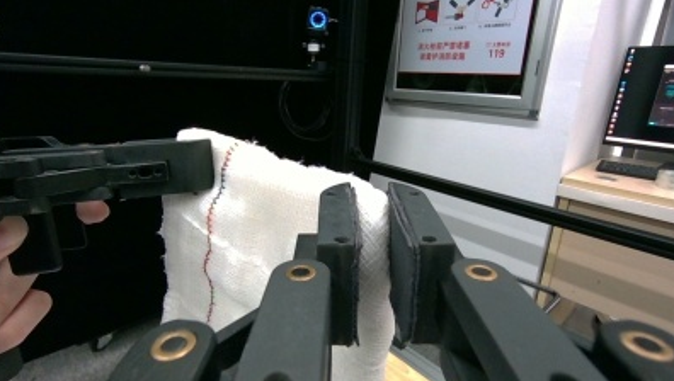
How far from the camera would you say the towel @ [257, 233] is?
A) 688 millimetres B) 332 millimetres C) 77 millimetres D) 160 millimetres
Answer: D
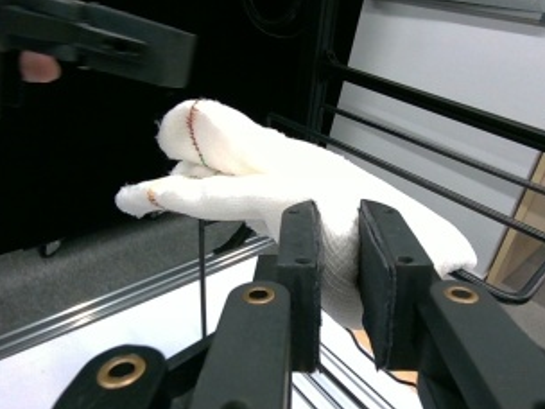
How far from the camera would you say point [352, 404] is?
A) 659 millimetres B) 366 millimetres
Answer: B
